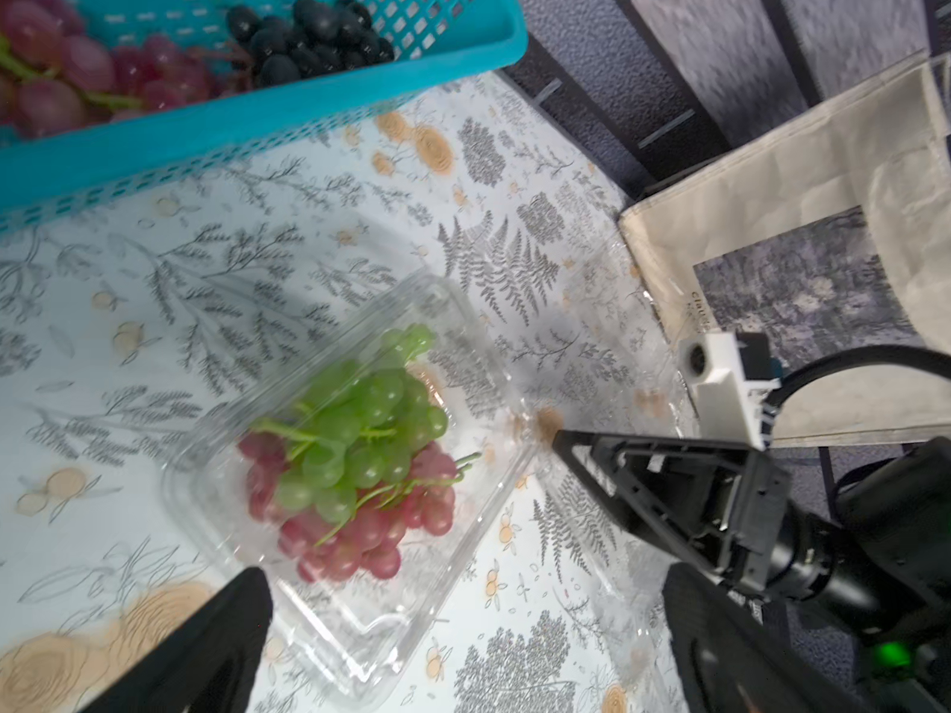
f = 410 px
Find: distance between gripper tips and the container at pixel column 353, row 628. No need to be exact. Roughly 18cm.
